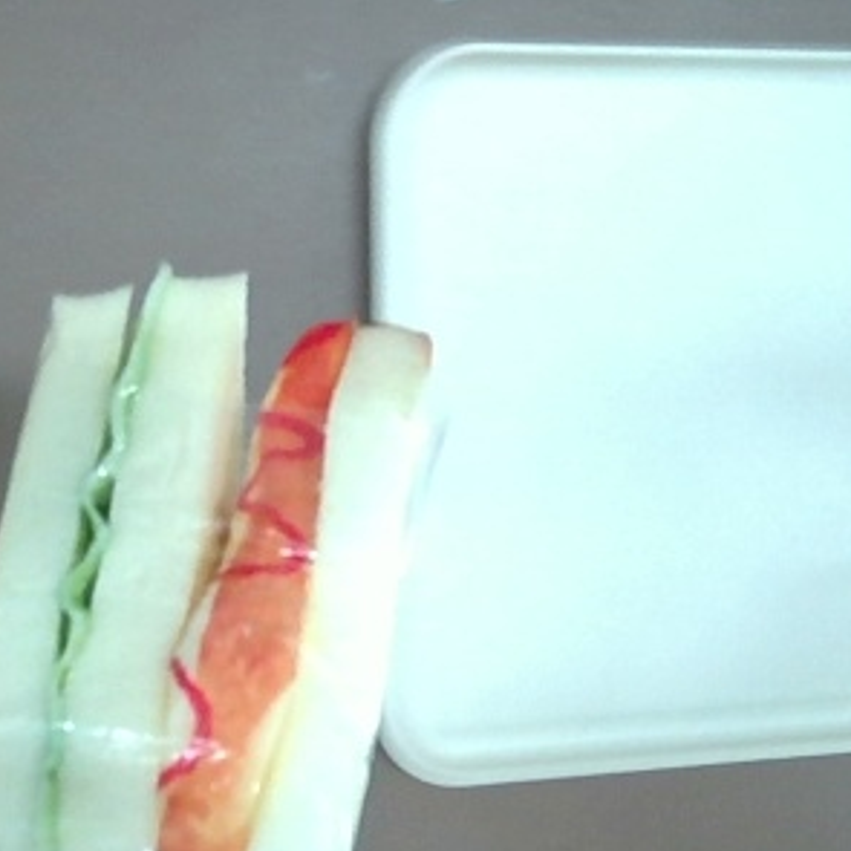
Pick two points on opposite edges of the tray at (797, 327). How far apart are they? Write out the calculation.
Physical size ≈ 26.7 cm
Opposite edges: (800, 53), (800, 754)
Apparent size = 754 - 53 = 701 px
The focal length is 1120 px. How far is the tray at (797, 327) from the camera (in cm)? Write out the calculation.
Distance from the camera = focal length · physical size / apparent size = 1120 · 26.7 / 701 = 42.7 cm
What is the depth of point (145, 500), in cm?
12.5
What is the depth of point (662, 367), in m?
0.406
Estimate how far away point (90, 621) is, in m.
0.119
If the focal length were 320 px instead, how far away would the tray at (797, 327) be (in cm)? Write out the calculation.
Distance from the camera = focal length · physical size / apparent size = 320 · 26.7 / 701 = 12.2 cm
